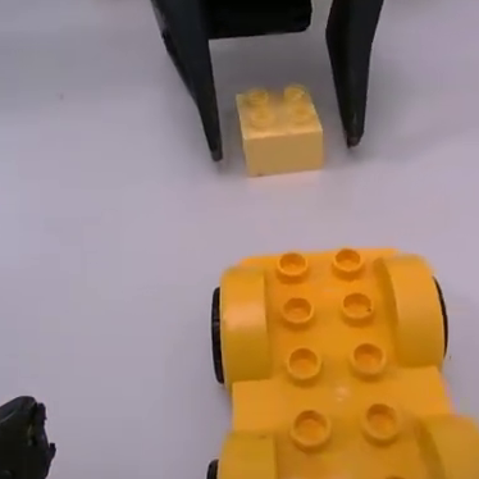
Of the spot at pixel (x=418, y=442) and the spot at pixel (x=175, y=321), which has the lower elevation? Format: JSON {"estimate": "spot at pixel (x=175, y=321)"}
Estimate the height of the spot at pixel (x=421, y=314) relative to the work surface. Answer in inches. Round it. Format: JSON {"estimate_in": 1}
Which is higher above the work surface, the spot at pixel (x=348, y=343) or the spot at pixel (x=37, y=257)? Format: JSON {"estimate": "spot at pixel (x=348, y=343)"}
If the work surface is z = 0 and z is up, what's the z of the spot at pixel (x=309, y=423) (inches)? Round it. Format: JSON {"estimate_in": 1}
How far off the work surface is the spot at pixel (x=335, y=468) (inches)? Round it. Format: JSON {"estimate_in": 1}
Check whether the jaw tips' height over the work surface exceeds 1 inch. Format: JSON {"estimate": true}
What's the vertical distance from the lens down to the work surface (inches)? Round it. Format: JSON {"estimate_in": 5}
